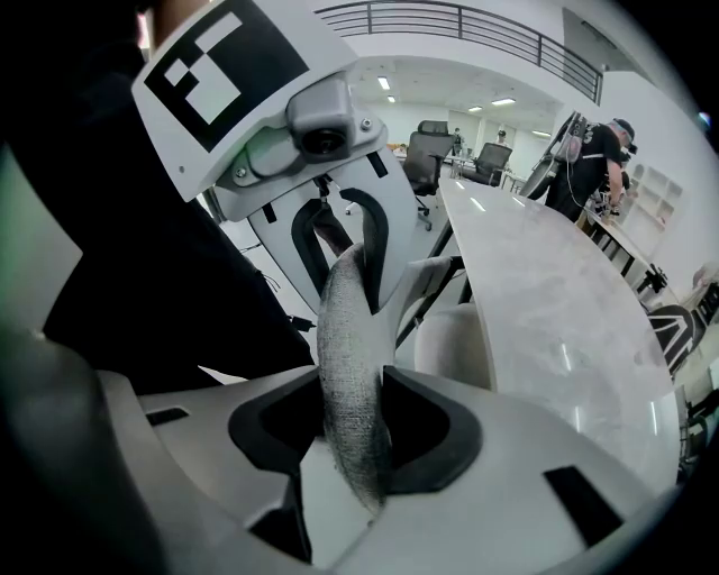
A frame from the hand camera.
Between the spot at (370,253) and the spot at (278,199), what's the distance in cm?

7.2 cm

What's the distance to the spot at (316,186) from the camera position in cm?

9.1 cm

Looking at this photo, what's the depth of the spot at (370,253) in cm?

12.4 cm

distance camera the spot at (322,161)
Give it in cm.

8.1 cm

